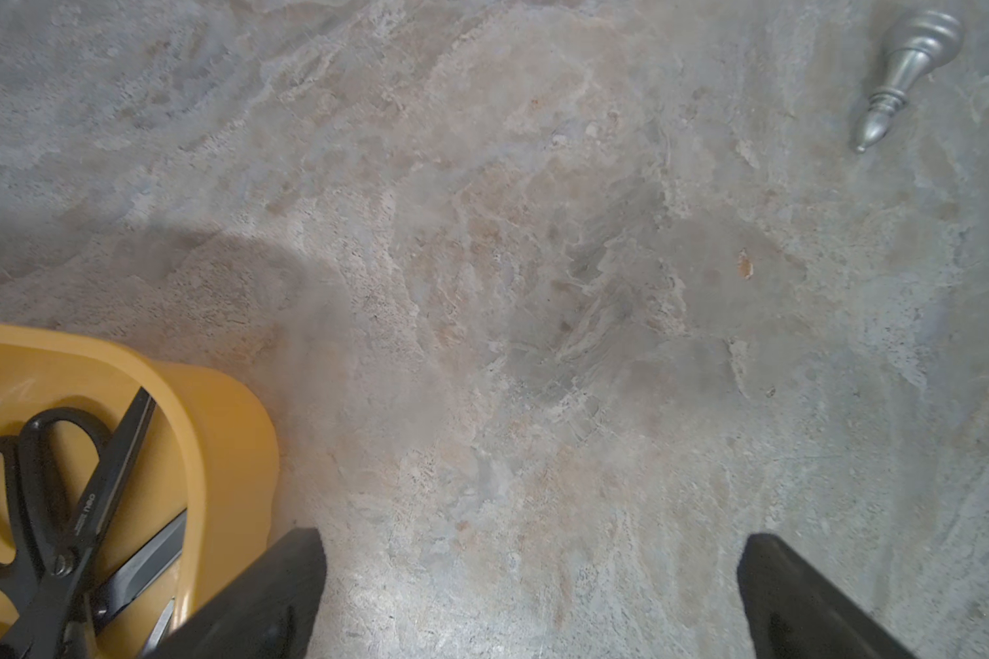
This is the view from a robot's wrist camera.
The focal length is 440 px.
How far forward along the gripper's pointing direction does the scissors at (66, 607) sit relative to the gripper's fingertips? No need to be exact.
Roughly 0.04 meters
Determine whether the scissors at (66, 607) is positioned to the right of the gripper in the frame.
No
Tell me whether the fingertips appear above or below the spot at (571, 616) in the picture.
Above
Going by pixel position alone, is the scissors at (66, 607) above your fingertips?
No
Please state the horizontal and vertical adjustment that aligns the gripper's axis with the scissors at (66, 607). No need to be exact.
0.19 meters left; 0.10 meters down
